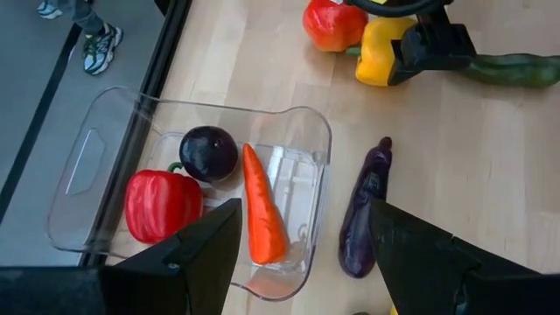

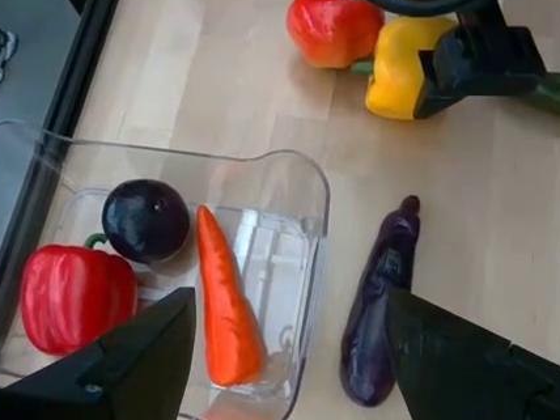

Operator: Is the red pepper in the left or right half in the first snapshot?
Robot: left
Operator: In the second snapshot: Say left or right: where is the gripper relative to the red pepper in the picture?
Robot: right
